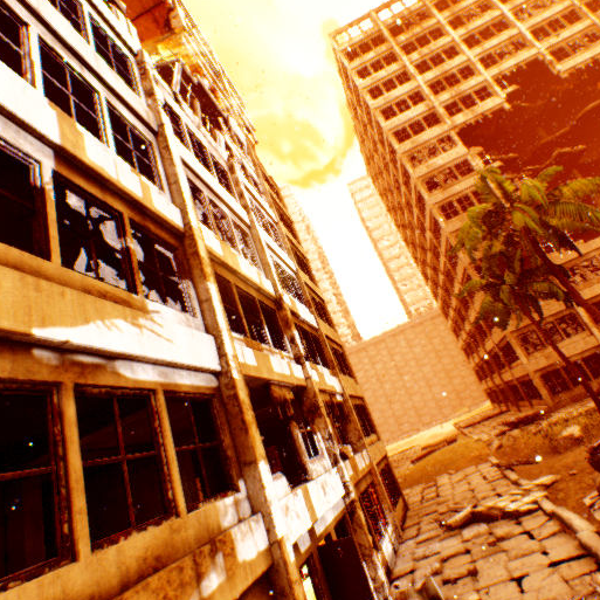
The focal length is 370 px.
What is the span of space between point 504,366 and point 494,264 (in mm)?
18105

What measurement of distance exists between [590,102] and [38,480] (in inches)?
1986

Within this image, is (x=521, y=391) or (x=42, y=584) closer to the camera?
(x=42, y=584)

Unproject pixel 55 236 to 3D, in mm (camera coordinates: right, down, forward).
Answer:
(-2909, -766, 4649)

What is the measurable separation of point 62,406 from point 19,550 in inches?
215

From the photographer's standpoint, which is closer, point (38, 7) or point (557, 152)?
point (38, 7)

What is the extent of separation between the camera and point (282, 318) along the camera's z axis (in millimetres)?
12198

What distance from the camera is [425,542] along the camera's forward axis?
1282cm

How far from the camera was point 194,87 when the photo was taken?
16.9m

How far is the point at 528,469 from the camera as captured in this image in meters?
16.5

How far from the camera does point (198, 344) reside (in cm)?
640

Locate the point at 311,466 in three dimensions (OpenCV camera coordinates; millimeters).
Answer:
(309, 3957, 9106)

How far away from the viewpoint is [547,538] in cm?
920

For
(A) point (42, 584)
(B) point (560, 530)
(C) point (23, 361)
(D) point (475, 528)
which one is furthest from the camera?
(D) point (475, 528)

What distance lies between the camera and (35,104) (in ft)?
17.0

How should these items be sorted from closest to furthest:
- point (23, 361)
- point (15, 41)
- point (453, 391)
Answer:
point (23, 361), point (15, 41), point (453, 391)

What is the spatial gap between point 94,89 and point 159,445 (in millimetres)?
6700

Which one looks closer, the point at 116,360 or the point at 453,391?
the point at 116,360

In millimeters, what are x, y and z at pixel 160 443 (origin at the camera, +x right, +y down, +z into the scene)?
(-1720, 1787, 4865)

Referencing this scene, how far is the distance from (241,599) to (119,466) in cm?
939

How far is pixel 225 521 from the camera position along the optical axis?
528 centimetres

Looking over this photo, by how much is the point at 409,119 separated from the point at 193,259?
33.1 meters

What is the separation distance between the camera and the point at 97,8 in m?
8.94
